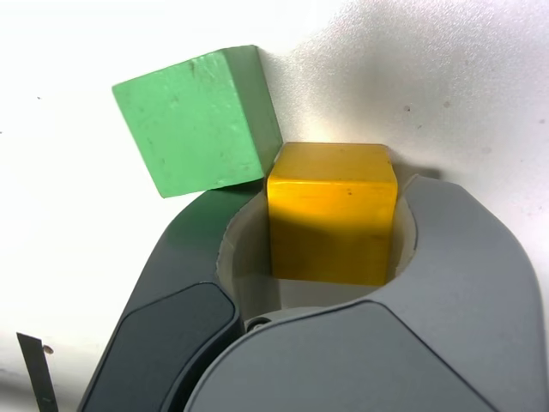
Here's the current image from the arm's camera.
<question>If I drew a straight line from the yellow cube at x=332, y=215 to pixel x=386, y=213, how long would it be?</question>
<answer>roughly 1.6 centimetres</answer>
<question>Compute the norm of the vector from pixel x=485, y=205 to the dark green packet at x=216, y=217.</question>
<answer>I can't find the dark green packet in this picture.</answer>
